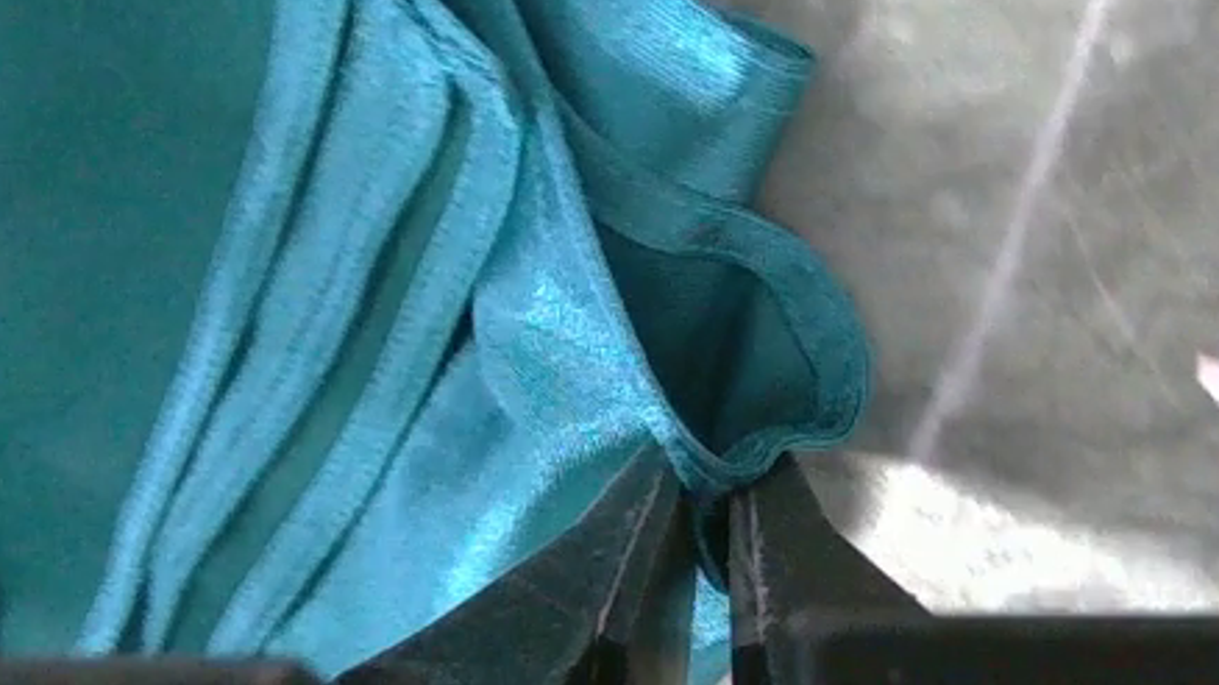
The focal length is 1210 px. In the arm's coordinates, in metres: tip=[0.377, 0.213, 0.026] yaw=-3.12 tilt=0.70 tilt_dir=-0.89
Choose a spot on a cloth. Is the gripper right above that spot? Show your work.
Cloth: pixel (346, 268)
Spot straight below the gripper: (773, 414)
Offset right in the image ~ -0.063 m
Offset up in the image ~ 0.014 m
Image right, in the arm's axes = (cos(yaw), sin(yaw)) = (cos(-3.12), sin(-3.12)) = (-1.000, -0.022)
Image up, in the arm's axes = (-sin(yaw), cos(yaw)) = (0.022, -1.000)
Move = offset right * image right + offset up * image up = -0.063 * (-1.000, -0.022) + 0.014 * (0.022, -1.000) = (0.063, -0.013) m
Target = tip + move = (0.377, 0.213) + (0.063, -0.013) = (0.440, 0.200) m
Distance to move = sqrt(0.063**2 + (-0.013)**2) = 0.064 m
Lined up (within 0.02 m)? 0.064 >= 0.02, so no
